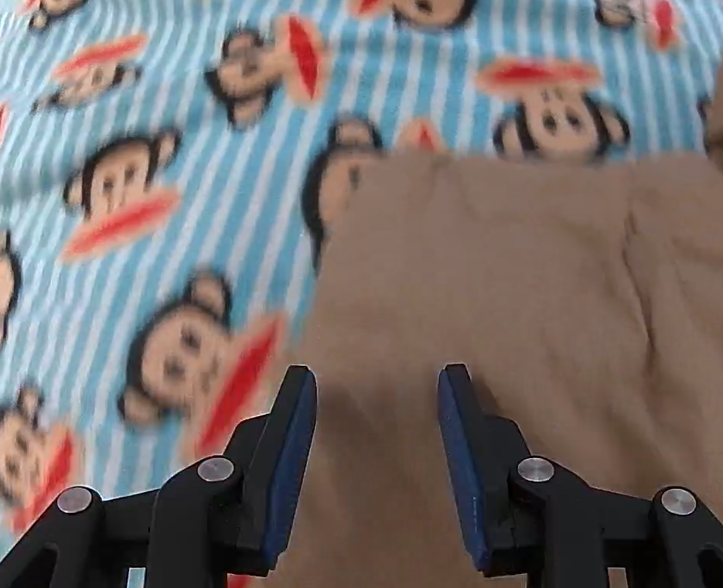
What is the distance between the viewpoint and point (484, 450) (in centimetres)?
8.8

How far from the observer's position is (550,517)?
0.07 meters

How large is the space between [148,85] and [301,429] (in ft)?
0.74

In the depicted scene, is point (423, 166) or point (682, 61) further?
point (682, 61)

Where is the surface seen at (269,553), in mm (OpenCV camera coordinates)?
(-15, 43, 69)

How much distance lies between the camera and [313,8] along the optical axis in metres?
0.24

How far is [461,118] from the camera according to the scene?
0.22 meters

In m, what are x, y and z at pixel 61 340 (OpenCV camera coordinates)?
(-0.148, 0.025, 0.202)

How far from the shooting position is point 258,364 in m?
0.20

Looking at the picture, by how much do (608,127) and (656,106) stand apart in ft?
0.12

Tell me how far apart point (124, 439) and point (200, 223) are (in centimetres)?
10.6

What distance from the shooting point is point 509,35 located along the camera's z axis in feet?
0.75

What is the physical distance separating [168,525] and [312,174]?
17.8 cm

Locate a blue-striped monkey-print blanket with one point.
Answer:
(64,190)

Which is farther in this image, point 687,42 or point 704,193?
point 687,42

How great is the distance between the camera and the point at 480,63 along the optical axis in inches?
8.87

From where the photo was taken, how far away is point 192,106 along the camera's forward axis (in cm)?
23.0

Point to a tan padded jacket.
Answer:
(642, 309)
